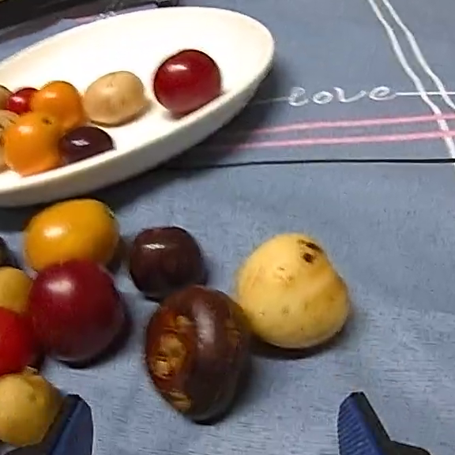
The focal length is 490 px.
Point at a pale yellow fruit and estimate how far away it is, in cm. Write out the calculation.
Pixel: (292, 297)
Opposite edges: (260, 245), (321, 343)
Apparent size = sqrt((321 - 260)^2 + (343 - 245)^2) = 115 px
Physical size: about 3.8 cm
Distance = focal length * physical size / apparent size = 490 * 3.8 / 115 = 16.2 cm
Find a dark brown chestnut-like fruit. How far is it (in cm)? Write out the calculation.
Pixel: (195, 336)
Opposite edges: (171, 405), (221, 292)
Apparent size = sqrt((221 - 171)^2 + (405 - 292)^2) = 124 px
Physical size: about 3.9 cm
Distance = focal length * physical size / apparent size = 490 * 3.9 / 124 = 15.4 cm
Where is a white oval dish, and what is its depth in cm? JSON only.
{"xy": [138, 40], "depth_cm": 37.4}
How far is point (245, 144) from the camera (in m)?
0.26
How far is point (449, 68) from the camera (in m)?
0.28
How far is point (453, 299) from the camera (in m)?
0.17
